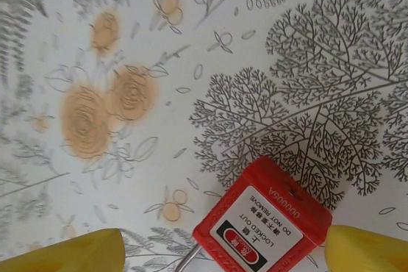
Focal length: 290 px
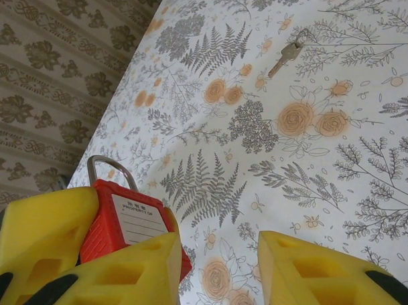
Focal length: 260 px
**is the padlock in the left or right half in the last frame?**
left

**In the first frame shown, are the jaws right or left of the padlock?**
left

